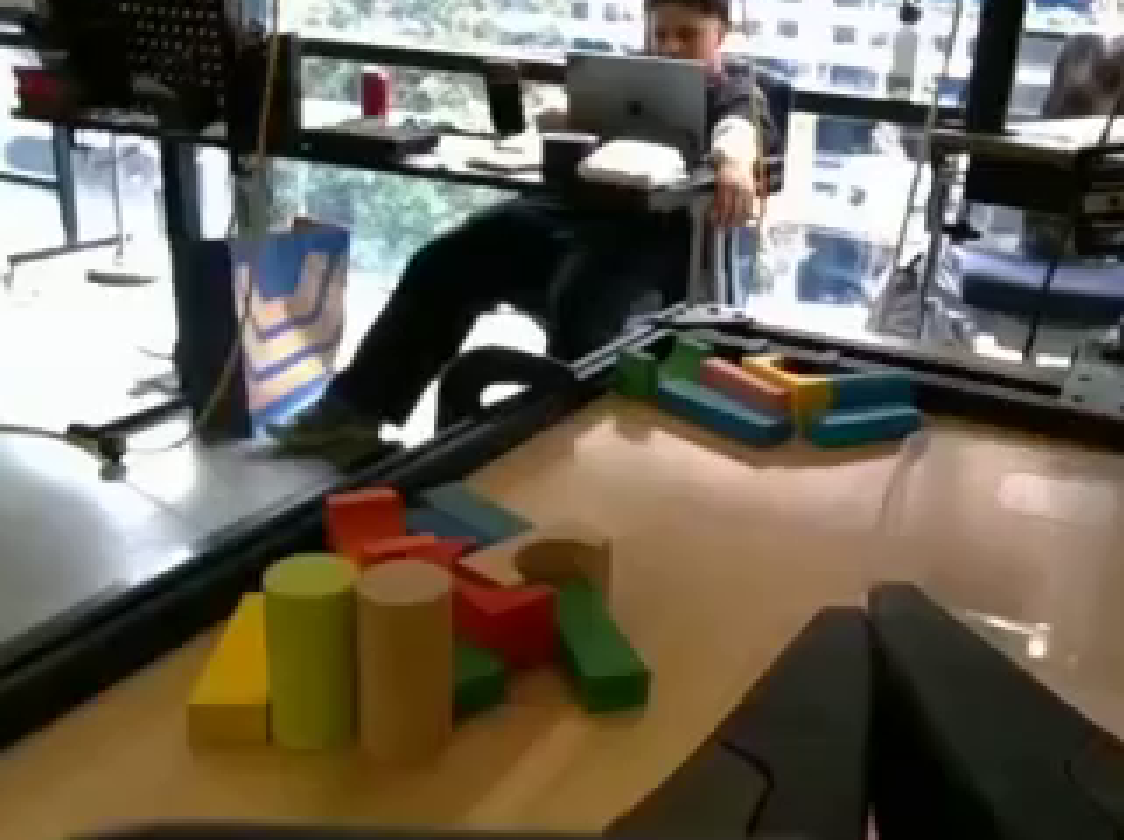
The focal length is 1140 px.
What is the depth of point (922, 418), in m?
0.758
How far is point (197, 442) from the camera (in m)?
2.865
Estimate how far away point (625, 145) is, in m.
2.347
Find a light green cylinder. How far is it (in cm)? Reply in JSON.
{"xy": [313, 579], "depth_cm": 38.0}
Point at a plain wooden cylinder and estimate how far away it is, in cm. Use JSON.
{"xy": [407, 666], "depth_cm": 36.8}
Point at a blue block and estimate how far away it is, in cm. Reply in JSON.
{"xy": [709, 407], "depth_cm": 69.4}
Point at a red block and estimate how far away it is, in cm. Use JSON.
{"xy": [509, 614], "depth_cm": 42.2}
